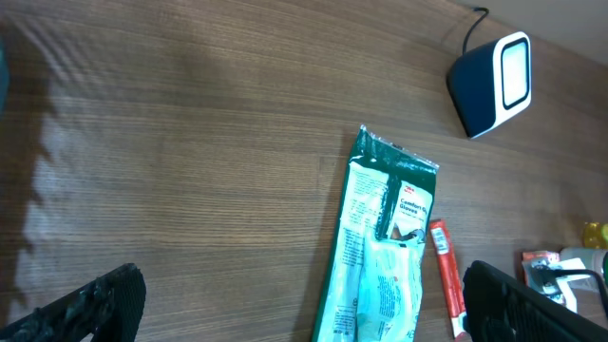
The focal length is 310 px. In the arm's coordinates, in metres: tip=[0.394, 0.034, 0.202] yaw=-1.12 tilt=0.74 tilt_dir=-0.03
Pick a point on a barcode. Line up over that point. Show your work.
Barcode: at (440, 240)
Spot straight below the gripper: (215, 244)
Gap right in the picture ≈ 0.285 m
Gap up in the picture ≈ 0.002 m
Picture right, in the arm's axes = (cos(yaw), sin(yaw)) = (cos(-1.12), sin(-1.12)) = (0.436, -0.900)
Picture up, in the arm's axes = (-sin(yaw), cos(yaw)) = (0.900, 0.436)
Move = gap right × picture right + gap up × picture up = 0.285 × (0.436, -0.900) + 0.002 × (0.900, 0.436) = (0.126, -0.256) m
Target = tip + move = (0.394, 0.034) + (0.126, -0.256) = (0.520, -0.222) m
Distance to move = √(0.126² + (-0.256)²) = 0.285 m
Lined up already (within 0.02 m)? 0.285 ≥ 0.02, so no
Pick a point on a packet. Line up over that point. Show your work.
Packet: at (372, 288)
Spot straight below the gripper: (215, 244)
Gap right in the picture ≈ 0.156 m
Gap up in the picture ≈ -0.043 m
Picture right, in the arm's axes = (cos(yaw), sin(yaw)) = (cos(-1.12), sin(-1.12)) = (0.436, -0.900)
Picture up, in the arm's axes = (-sin(yaw), cos(yaw)) = (0.900, 0.436)
Move = gap right × picture right + gap up × picture up = 0.156 × (0.436, -0.900) + (-0.043) × (0.900, 0.436) = (0.029, -0.159) m
Target = tip + move = (0.394, 0.034) + (0.029, -0.159) = (0.423, -0.125) m
Distance to move = √(0.029² + (-0.159)²) = 0.162 m
Lined up already (within 0.02 m)? 0.162 ≥ 0.02, so no
